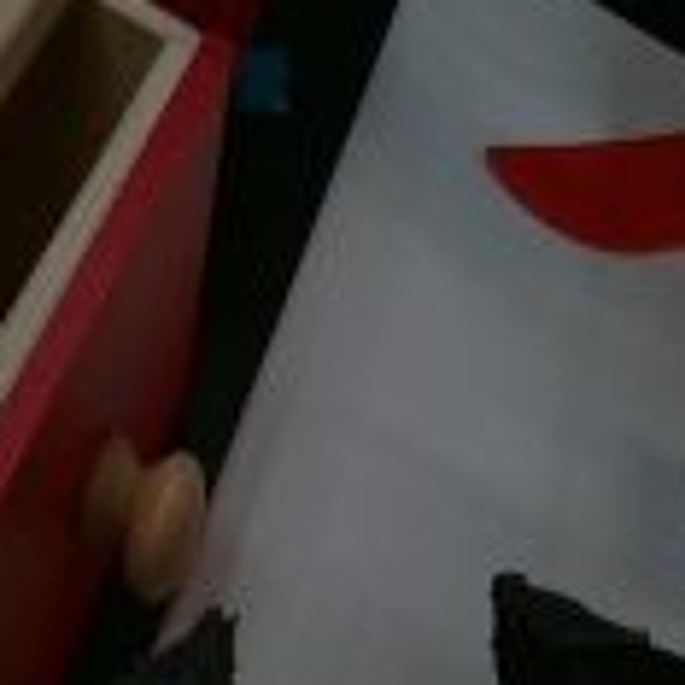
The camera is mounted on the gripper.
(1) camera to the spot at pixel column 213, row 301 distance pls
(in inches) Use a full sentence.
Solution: The spot at pixel column 213, row 301 has a depth from the camera of 10.4 inches.
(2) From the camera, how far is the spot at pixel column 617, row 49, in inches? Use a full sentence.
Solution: The spot at pixel column 617, row 49 has a depth from the camera of 14.6 inches.
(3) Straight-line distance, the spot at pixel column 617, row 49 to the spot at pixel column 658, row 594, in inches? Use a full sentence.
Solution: Going straight from the spot at pixel column 617, row 49 to the spot at pixel column 658, row 594 covers 7.2 inches.
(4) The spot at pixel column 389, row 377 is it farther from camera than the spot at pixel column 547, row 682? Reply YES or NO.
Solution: YES
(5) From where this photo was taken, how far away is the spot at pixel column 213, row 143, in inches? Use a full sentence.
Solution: The depth of the spot at pixel column 213, row 143 is 7.0 inches.
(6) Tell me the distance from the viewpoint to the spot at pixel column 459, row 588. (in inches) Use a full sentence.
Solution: The z-distance from the camera to the spot at pixel column 459, row 588 is 9.4 inches.
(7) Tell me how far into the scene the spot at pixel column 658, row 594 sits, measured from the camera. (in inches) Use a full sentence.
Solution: The distance from the camera to the spot at pixel column 658, row 594 is 10.0 inches.
